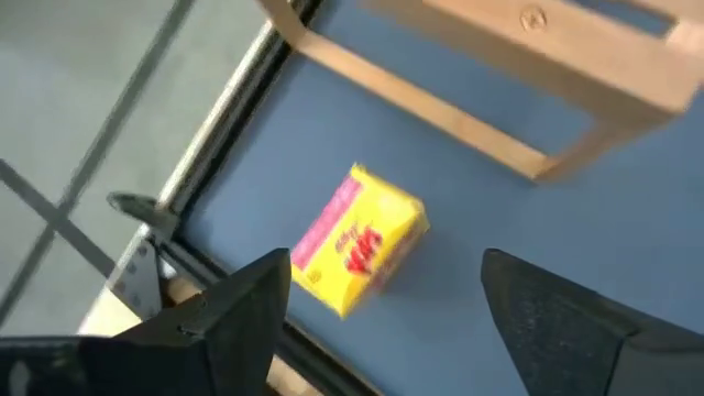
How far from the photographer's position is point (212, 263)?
329 millimetres

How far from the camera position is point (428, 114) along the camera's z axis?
28.4cm

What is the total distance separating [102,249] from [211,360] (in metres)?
1.721

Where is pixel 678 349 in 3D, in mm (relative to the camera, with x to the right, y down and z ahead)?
(47, 22, 51)

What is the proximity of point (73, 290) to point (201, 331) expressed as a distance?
1859mm

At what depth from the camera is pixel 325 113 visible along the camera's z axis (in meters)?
0.316

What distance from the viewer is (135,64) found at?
58.39 inches

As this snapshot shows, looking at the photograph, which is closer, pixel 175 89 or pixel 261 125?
pixel 261 125

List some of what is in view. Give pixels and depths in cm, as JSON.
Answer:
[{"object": "shelf leg", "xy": [462, 116], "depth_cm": 27.6}]

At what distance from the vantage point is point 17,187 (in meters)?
1.601

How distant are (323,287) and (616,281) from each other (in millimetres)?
209

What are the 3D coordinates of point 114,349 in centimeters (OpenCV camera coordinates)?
(-2.7, 1.7, 3.9)

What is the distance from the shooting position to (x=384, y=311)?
0.279 metres

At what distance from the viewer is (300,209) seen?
1.006 ft

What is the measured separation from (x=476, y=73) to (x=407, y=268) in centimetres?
16.7

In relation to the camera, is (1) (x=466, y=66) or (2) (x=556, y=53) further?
(1) (x=466, y=66)

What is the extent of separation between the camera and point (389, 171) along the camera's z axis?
0.964 ft

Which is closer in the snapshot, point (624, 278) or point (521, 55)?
point (521, 55)
